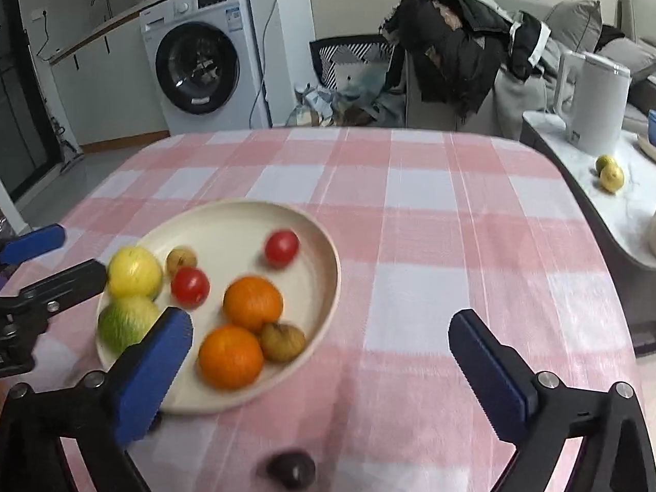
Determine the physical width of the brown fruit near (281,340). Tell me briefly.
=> Maybe 2.8 centimetres.
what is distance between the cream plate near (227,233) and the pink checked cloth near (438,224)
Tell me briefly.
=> Looks like 20.0 centimetres.
